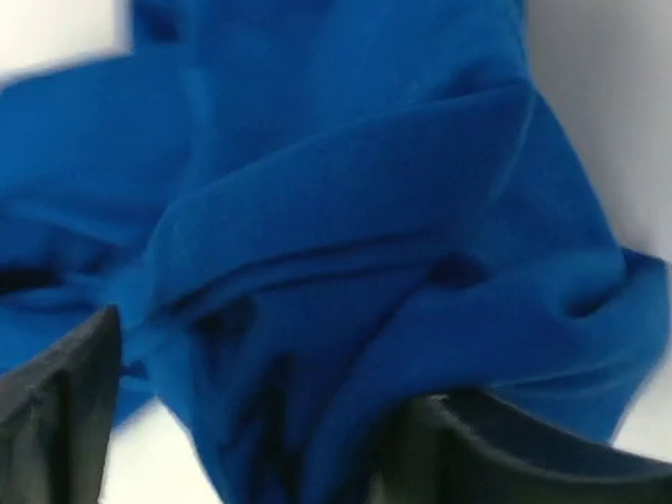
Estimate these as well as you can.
**Question:** what's the real distance point x=54, y=327 to point x=298, y=117
Use a full sentence.
**Answer:** In the real scene, point x=54, y=327 and point x=298, y=117 are separated by 12.1 cm, point to point.

**Question:** camera to the blue t-shirt at x=333, y=216 distance pls
Use a full sentence. (Use "skip" if it's out of view.)
**Answer:** From the lens, the blue t-shirt at x=333, y=216 is about 10.4 cm away.

**Question:** Measure how much further back point x=646, y=128 is relative to point x=448, y=434. Use a full sentence.
**Answer:** The front-to-back separation from point x=448, y=434 back to point x=646, y=128 is 8.9 cm.

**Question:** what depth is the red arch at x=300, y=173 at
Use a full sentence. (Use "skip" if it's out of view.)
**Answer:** skip

